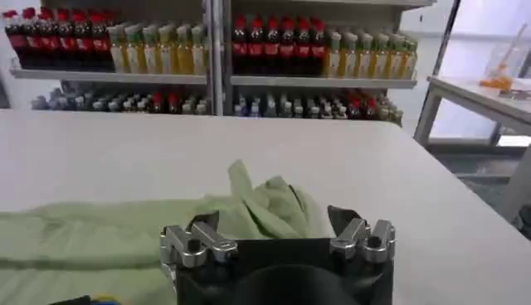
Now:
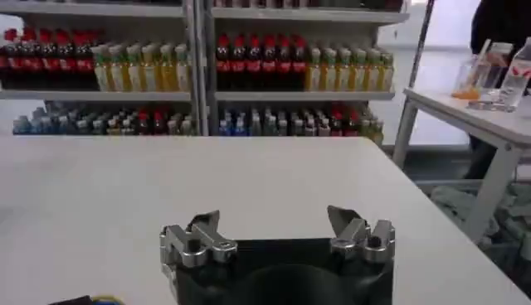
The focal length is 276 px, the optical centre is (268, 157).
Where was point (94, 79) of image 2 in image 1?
[110, 60]
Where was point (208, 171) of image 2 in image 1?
[225, 152]
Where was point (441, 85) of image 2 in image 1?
[469, 74]
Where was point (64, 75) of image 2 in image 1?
[80, 54]
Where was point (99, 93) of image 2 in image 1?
[114, 74]
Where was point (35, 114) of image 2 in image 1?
[52, 95]
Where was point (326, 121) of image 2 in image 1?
[343, 109]
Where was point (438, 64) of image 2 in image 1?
[466, 51]
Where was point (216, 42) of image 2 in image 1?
[233, 24]
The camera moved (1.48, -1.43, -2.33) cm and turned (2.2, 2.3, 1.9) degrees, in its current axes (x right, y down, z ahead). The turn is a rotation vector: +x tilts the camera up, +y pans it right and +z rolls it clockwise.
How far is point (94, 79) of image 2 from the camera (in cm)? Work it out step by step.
Match in image 1: (110, 60)
Lens distortion: small
Without the rotation = (110, 60) rotated by (-2.2, -2.3, -1.9) degrees = (94, 75)
Parallax in y = 75 − 79 = -4 px, too small to triangulate
Depth ≈ 127.6 cm
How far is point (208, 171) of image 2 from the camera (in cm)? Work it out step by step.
Match in image 1: (225, 152)
Lens distortion: small
Without the rotation = (225, 152) rotated by (-2.2, -2.3, -1.9) degrees = (214, 164)
Parallax in y = 164 − 171 = -7 px, too small to triangulate
Depth ≈ 50.8 cm
